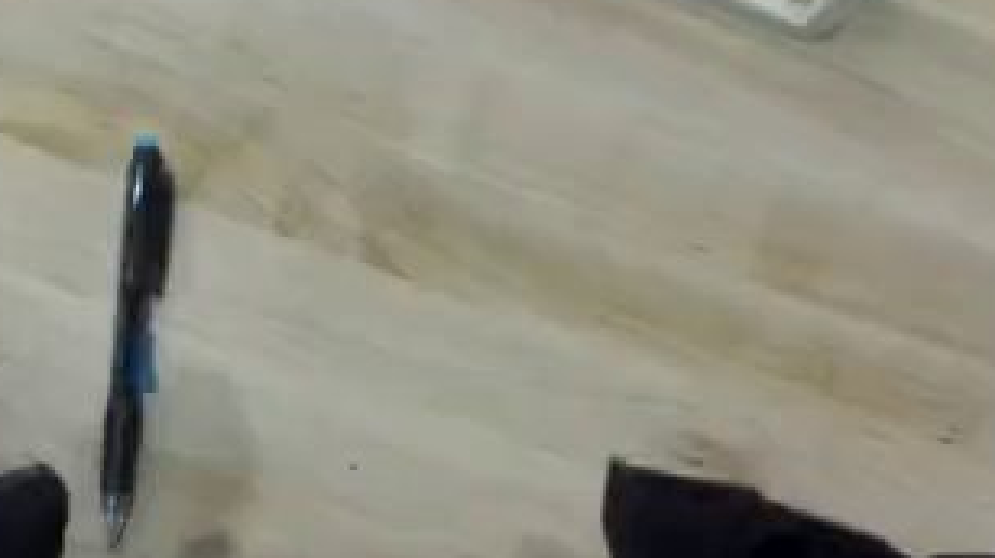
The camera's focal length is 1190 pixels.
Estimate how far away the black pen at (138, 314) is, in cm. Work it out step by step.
Physical span ≈ 14.7 cm
Opposite edges: (115, 546), (156, 139)
Span in pixels = √((156 − 115)² + (546 − 139)²) = 409 px
Depth = focal length × physical span / span in pixels = 1190 × 14.7 / 409 = 42.8 cm
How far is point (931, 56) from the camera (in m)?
0.49
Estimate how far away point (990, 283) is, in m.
0.47
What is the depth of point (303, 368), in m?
0.43
